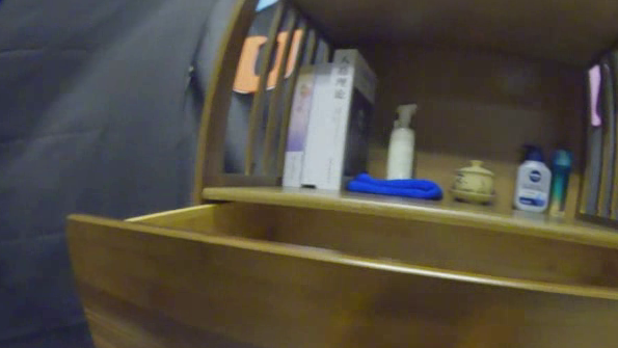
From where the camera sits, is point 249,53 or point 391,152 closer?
point 391,152

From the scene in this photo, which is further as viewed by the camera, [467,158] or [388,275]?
[467,158]

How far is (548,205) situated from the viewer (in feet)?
1.64

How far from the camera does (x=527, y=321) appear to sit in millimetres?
102

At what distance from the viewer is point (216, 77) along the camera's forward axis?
0.41 m

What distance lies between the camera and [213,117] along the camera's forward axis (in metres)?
0.41

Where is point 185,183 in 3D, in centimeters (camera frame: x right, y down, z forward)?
(-49.0, 1.6, 126.6)

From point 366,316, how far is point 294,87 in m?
0.53

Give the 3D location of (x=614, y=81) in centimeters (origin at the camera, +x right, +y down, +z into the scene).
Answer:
(47.0, -23.0, 36.2)

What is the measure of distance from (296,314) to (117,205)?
3.904ft

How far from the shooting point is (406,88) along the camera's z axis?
660 millimetres

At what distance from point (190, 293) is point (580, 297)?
19.2 cm

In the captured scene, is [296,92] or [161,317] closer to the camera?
[161,317]

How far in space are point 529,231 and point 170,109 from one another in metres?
1.36

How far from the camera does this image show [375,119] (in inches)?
26.60

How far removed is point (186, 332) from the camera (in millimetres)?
164

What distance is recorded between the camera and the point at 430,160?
2.034ft
